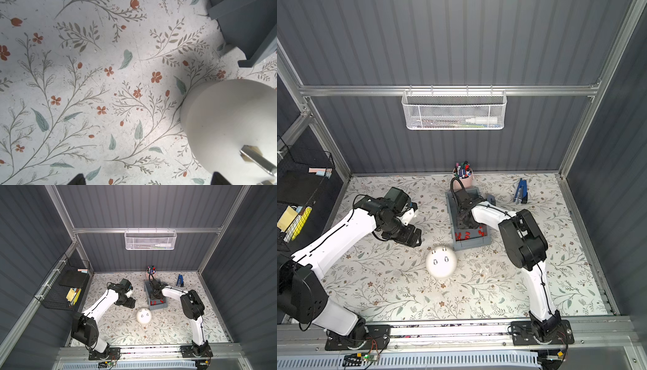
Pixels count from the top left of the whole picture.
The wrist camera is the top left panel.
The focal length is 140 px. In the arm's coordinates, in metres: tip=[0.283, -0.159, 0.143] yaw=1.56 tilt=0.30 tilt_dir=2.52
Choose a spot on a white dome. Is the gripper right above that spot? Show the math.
White dome: pixel (228, 123)
Where the gripper would land: (131, 115)
Gap right in the picture ≈ 0.085 m
Gap up in the picture ≈ 0.020 m (as if seen from straight overhead; perspective puts the point's pixel below the landing spot)
Picture right, in the arm's axes = (cos(yaw), sin(yaw)) = (cos(1.56), sin(1.56)) = (0.011, 1.000)
Picture up, in the arm's axes = (-sin(yaw), cos(yaw)) = (-1.000, 0.011)
Move = gap right × picture right + gap up × picture up = 0.085 × (0.011, 1.000) + 0.020 × (-1.000, 0.011) = (-0.019, 0.085) m
New position = tip + move = (0.283, -0.159) + (-0.019, 0.085) = (0.264, -0.074) m
Length of the move = √((-0.019)² + 0.085²) = 0.087 m
Lined up (within 0.02 m)? 0.087 ≥ 0.02, so no
